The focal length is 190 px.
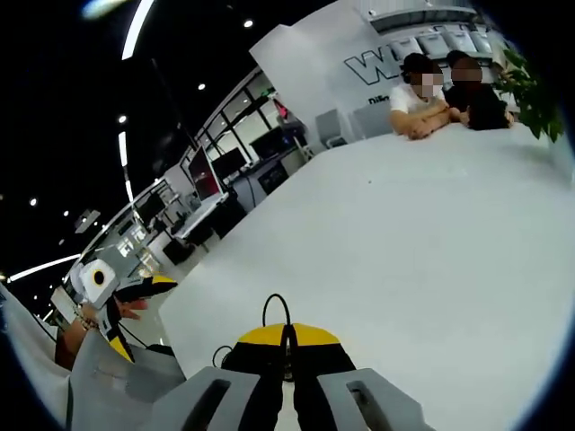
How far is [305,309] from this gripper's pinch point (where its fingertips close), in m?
0.131

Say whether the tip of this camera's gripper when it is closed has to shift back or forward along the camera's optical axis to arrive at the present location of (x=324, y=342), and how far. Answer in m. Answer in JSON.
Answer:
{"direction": "back", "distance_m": 0.048}

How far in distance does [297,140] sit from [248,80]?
178.2 cm

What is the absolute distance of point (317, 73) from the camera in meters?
1.711

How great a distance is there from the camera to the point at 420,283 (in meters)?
0.183

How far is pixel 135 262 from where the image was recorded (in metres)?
3.914

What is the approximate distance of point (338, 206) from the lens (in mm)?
439

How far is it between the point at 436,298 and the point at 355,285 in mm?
111

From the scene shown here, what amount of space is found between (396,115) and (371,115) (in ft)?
2.676

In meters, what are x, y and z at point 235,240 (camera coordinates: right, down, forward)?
(-0.171, 0.031, 0.591)

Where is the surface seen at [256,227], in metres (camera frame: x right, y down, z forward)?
(-0.103, -0.009, 0.588)

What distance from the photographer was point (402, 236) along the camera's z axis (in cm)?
25.9

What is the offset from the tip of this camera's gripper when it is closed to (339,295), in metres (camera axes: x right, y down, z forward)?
(0.062, 0.025, 0.112)

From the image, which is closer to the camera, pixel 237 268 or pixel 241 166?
pixel 237 268

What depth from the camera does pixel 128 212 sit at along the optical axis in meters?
4.079

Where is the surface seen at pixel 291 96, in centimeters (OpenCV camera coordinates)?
(2.8, -176.8, 205.4)

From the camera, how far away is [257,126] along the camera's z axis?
3.443 m

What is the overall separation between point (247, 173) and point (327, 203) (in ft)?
6.428

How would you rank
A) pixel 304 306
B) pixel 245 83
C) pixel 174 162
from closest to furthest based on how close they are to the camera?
pixel 304 306 < pixel 245 83 < pixel 174 162

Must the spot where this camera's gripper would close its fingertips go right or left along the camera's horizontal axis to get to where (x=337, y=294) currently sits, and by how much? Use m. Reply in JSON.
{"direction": "right", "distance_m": 0.060}

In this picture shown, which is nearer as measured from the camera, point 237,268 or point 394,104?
point 237,268

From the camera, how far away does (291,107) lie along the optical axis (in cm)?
216.3

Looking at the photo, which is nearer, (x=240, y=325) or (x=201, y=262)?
(x=240, y=325)

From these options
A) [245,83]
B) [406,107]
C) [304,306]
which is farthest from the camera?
[245,83]

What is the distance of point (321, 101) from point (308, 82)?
1.020 ft

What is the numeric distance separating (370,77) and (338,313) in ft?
8.058

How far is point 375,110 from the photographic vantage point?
1287mm
